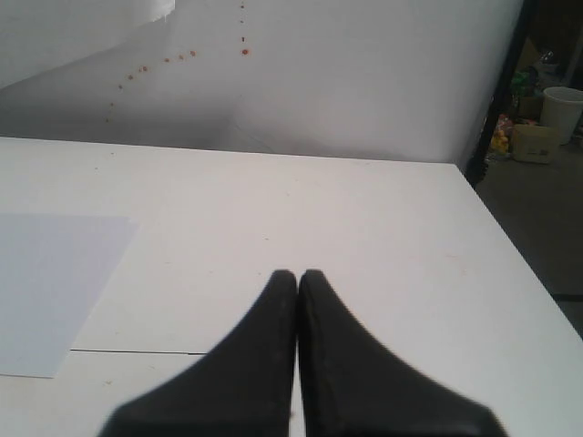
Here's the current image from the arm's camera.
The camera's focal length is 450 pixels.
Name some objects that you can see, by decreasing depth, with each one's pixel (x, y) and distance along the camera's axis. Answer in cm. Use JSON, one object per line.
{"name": "cardboard box", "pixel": [530, 107], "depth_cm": 310.7}
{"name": "white bucket", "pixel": [562, 109], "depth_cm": 281.8}
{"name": "cardboard box", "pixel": [530, 143], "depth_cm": 270.0}

